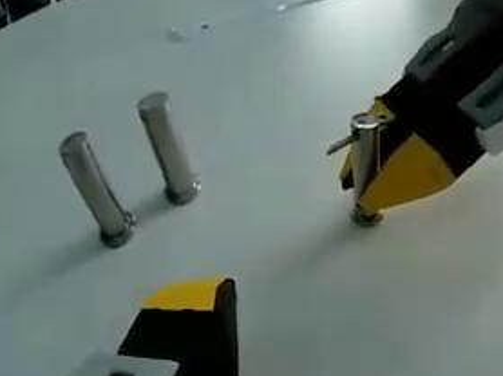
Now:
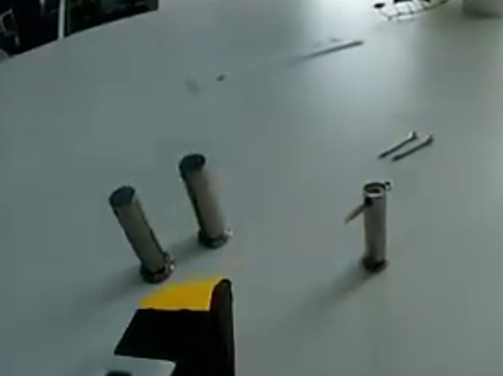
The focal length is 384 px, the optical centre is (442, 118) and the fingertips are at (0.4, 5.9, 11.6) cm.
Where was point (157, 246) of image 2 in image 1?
[115, 202]
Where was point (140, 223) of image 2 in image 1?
[94, 175]
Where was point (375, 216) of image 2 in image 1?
[365, 155]
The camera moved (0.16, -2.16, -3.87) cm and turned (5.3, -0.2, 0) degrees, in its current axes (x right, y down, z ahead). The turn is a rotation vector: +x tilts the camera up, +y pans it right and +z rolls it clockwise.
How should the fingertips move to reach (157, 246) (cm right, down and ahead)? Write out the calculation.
Match in image 1: (115, 202)
Lens distortion: too large to triangulate
Estimated depth: about 18.6 cm
Right of the camera: about -18.3 cm
Down from the camera: about 8.2 cm
Offset = (right, down, depth) - fingertips = (-18.3, 8.2, 18.6) - (0.4, 5.9, 11.6) = (-18.7, 2.3, 7.0) cm
Between the fingers? no
